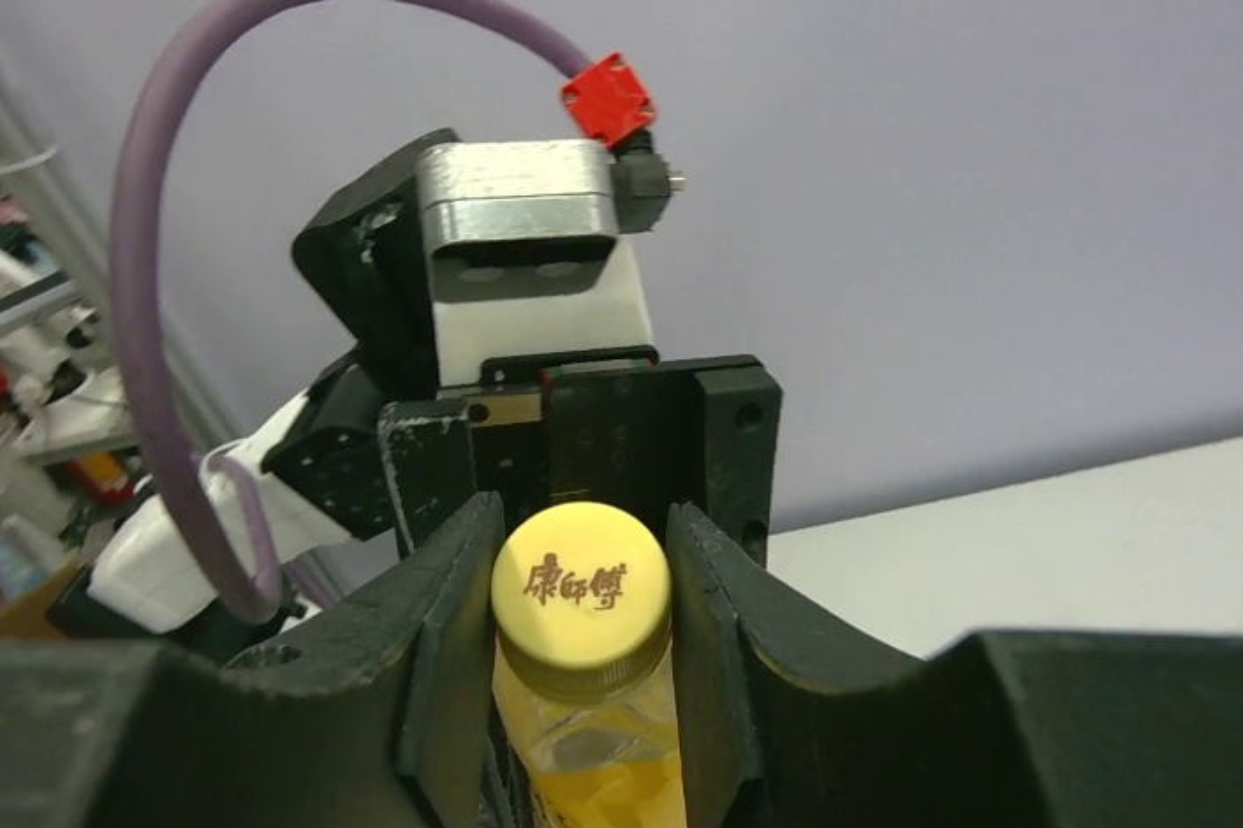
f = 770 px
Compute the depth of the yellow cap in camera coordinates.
About 123 millimetres from the camera.
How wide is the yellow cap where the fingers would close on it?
I'd put it at 27 millimetres.
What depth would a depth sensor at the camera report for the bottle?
Somewhere near 119 millimetres.
